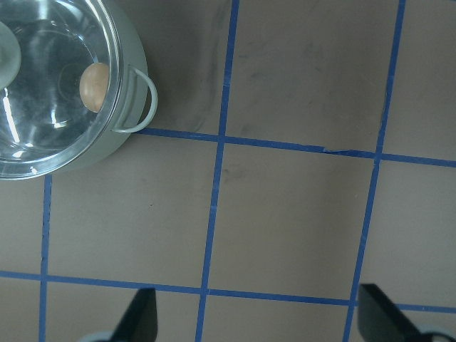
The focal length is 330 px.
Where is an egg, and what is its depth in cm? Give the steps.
Pixel: (94, 81)
Edges: (89, 109), (97, 62)
Span in the image = √((97 - 89)² + (109 - 62)²) = 48 px
Real span ≈ 5.7 cm
Distance = focal length · real span / span in the image = 330 · 5.7 / 48 = 39.2 cm
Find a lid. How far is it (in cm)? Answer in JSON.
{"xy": [53, 39], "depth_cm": 41.6}
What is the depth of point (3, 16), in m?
0.39
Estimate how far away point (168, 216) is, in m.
0.49
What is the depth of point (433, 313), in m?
0.54
